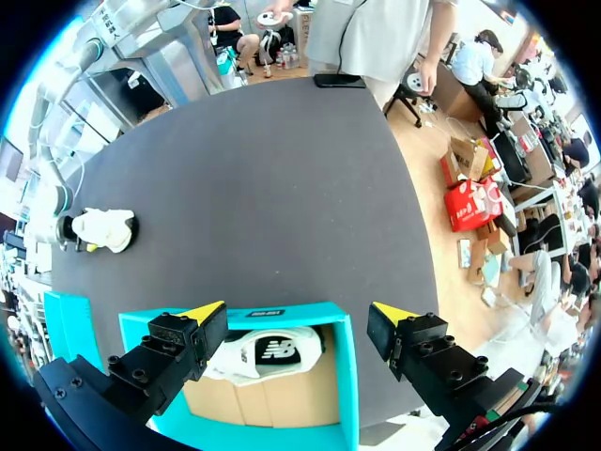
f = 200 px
camera distance: pixel x=403, y=318 less than pixel x=416, y=264?

yes

Check: pixel x=147, y=205 nearer than 8.5 inches to camera?

no

From where this photo was taken, how far away is pixel x=222, y=150 in inches?

about 17.2 inches

Let me know the depth of pixel x=244, y=235. Measure in inches.

about 15.1 inches

Say whether pixel x=277, y=209 is located less than 30 inches from the camera that shot this.

yes

Need depth of pixel x=325, y=230 from the camera. Measure in inches.

about 15.0 inches

